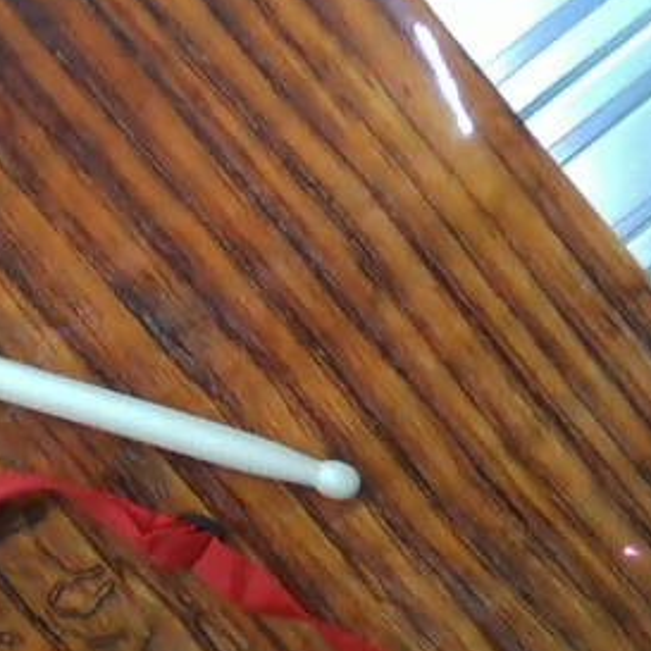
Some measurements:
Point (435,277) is 0.0 cm above the work surface.
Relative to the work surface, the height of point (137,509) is 2.1 cm.
